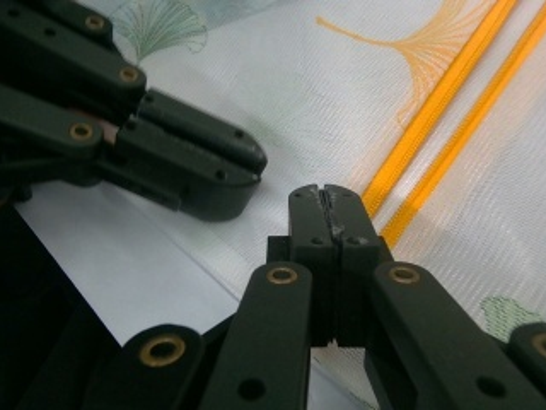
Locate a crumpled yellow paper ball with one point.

No crumpled yellow paper ball in this image.

How far does pixel 101,171 lie from the point of view of this shot in cm? Leave out the unit.

10.5

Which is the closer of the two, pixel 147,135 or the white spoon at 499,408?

Not found.

Locate a white sheet and estimate the distance from the camera (cm).

135,263, 13.4 cm

